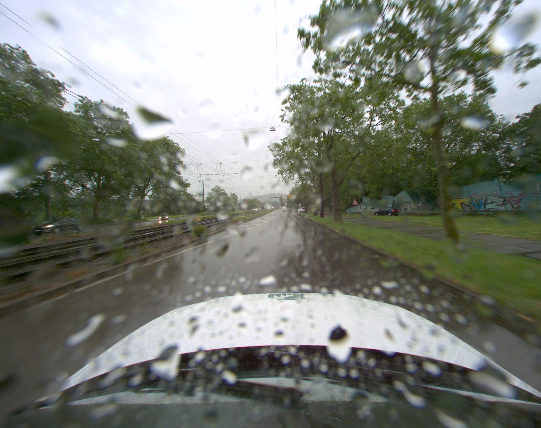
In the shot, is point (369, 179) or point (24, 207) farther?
point (369, 179)

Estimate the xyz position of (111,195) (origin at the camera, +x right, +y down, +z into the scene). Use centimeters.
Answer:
(-2876, -341, 4323)

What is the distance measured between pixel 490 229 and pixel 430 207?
26173 millimetres

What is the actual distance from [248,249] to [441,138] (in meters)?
7.03

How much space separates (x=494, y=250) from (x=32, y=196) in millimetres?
39013

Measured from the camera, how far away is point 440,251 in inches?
232

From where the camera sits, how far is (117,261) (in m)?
6.16

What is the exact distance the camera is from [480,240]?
885 centimetres

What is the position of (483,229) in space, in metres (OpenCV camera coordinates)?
(11.48, 0.80, 11.59)

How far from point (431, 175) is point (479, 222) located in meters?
18.4

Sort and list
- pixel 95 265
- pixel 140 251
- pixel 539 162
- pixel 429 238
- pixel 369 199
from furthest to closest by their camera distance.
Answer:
pixel 369 199 → pixel 539 162 → pixel 429 238 → pixel 140 251 → pixel 95 265

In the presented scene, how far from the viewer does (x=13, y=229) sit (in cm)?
2454

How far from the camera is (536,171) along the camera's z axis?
2315 centimetres

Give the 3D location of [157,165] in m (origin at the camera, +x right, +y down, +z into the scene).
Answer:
(-18.91, -8.09, 39.30)

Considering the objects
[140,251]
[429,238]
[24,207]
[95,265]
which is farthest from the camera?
[24,207]

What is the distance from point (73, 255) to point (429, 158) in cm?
3988

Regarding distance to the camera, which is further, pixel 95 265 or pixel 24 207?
pixel 24 207

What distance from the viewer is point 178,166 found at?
48264 mm

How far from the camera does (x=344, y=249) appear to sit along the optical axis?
7934 millimetres

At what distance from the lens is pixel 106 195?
39.9 m

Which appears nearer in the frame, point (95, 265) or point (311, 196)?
point (95, 265)

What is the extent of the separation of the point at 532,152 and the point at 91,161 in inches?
2238

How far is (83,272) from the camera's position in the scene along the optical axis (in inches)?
216
